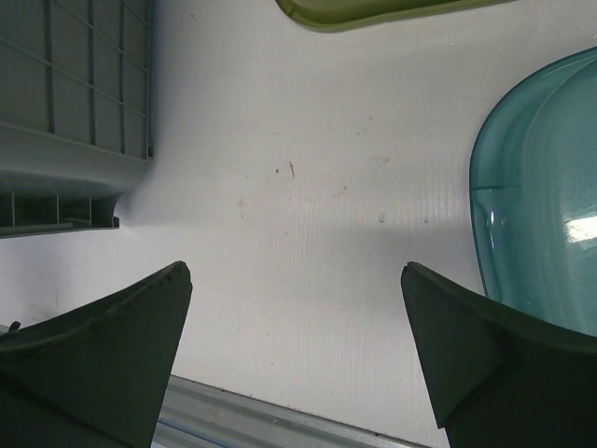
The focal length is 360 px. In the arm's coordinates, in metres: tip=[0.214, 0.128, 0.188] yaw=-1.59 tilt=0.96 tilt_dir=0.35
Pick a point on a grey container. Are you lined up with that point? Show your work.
Grey container: pixel (65, 103)
Going straight down, the gripper lands at: (394, 245)
Error right in the image: about -0.253 m
Error up in the image: about 0.122 m
Image right, in the arm's axes = (cos(yaw), sin(yaw)) = (cos(-1.59), sin(-1.59)) = (-0.019, -1.000)
Image up, in the arm's axes = (-sin(yaw), cos(yaw)) = (1.000, -0.019)
Move = error right * image right + error up * image up = -0.253 * (-0.019, -1.000) + 0.122 * (1.000, -0.019) = (0.127, 0.251) m
Target = tip + move = (0.214, 0.128) + (0.127, 0.251) = (0.341, 0.379) m
Length of the move = sqrt(0.127^2 + 0.251^2) = 0.281 m
Lined up (within 0.02 m)? 0.281 >= 0.02, so no
